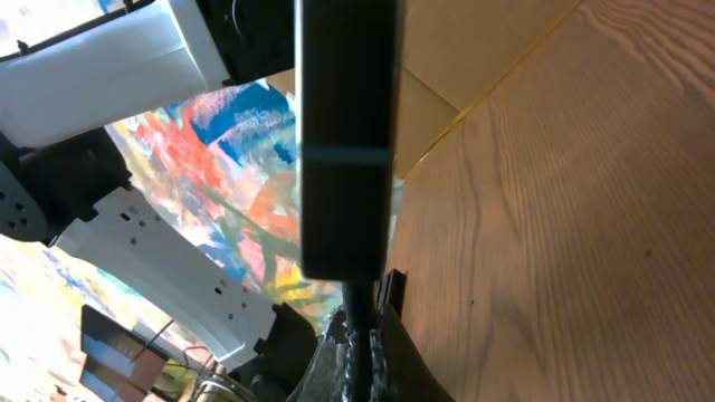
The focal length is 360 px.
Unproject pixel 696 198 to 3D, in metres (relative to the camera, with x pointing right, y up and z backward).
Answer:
(0.233, 0.001, -0.244)

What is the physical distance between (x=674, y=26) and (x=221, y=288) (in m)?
0.525

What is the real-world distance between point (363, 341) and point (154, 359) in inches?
60.11

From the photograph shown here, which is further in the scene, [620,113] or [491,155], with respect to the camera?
[491,155]

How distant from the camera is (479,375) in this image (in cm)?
30.9

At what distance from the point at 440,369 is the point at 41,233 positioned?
0.361m

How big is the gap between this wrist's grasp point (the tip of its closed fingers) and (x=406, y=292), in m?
0.428

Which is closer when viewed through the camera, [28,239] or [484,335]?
[28,239]

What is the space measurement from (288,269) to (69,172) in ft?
2.947

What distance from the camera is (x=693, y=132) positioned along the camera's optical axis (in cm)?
27.7

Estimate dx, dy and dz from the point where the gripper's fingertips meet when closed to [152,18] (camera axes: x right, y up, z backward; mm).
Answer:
(-111, 135, -104)

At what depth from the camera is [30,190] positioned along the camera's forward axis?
0.259m

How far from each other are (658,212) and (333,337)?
0.958 feet

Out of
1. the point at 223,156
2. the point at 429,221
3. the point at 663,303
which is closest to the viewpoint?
the point at 663,303

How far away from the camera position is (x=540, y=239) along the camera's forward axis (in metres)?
0.346

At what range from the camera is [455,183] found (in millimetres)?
583

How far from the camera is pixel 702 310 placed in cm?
20.4

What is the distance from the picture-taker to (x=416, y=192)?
2.346 ft

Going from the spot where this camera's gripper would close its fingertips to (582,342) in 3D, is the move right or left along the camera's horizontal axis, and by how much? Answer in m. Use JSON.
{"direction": "right", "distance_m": 0.160}

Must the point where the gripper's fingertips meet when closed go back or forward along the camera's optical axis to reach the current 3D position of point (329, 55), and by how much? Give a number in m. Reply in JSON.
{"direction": "back", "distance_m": 0.052}

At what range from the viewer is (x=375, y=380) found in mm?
61

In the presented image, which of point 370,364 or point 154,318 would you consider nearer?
point 370,364

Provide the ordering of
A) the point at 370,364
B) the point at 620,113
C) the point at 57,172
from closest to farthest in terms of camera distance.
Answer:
1. the point at 370,364
2. the point at 57,172
3. the point at 620,113

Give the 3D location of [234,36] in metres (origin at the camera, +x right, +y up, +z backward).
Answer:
(-0.065, 0.088, -0.194)

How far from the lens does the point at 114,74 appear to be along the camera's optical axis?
21.9 cm

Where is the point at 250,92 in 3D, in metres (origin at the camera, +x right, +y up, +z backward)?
(-0.235, 0.244, -0.822)
